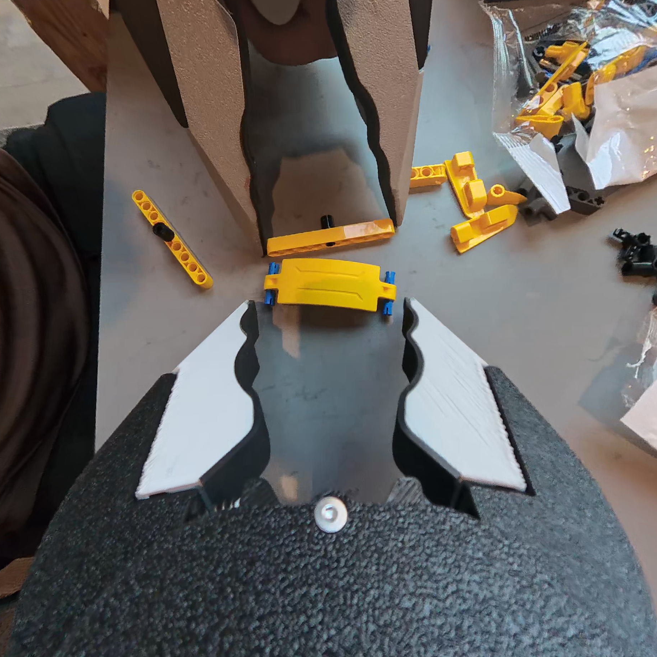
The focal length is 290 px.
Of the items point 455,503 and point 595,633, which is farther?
point 455,503

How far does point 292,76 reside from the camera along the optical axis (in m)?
0.184

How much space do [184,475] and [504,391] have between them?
0.085m

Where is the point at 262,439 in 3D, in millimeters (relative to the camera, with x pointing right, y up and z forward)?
(-17, -28, 72)

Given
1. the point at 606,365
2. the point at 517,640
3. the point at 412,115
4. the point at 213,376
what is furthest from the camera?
the point at 606,365

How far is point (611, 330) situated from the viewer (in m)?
0.146

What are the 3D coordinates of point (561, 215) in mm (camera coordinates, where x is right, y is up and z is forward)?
(129, 62, 158)

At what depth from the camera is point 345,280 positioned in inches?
5.58

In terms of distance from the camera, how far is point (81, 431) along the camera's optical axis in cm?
25.3

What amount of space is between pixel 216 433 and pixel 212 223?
0.461 ft

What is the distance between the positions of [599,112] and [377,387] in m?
0.164

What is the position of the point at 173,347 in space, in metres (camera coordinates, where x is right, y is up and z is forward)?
(-0.086, -0.011, 0.162)

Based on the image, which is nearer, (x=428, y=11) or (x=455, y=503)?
(x=455, y=503)

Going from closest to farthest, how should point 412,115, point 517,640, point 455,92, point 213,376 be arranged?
point 517,640
point 213,376
point 412,115
point 455,92

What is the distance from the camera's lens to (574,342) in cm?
14.7

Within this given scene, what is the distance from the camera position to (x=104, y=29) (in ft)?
2.332

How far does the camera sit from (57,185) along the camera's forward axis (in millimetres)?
299

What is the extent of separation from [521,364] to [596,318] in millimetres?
46

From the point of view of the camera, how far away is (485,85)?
0.173 m

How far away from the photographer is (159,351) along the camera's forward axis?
16.2 cm

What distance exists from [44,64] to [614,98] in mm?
1701

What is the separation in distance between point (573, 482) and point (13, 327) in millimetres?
332

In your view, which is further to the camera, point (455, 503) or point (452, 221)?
point (452, 221)
